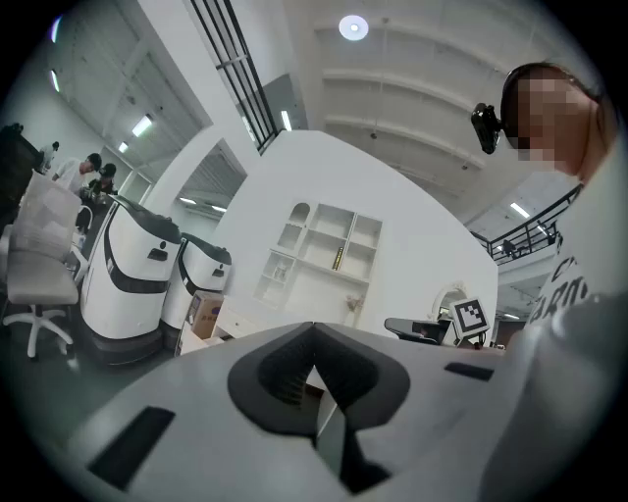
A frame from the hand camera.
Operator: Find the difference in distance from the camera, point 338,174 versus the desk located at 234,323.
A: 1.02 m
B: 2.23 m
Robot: A
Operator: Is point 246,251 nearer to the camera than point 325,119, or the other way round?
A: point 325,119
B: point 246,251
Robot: B
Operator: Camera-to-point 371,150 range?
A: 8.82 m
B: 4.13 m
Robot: B
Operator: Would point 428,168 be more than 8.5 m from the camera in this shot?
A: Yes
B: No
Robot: B
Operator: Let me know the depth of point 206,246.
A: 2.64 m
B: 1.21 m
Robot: B
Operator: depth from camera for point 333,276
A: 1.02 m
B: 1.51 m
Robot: B
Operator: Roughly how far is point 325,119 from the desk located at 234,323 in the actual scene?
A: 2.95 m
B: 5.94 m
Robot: B
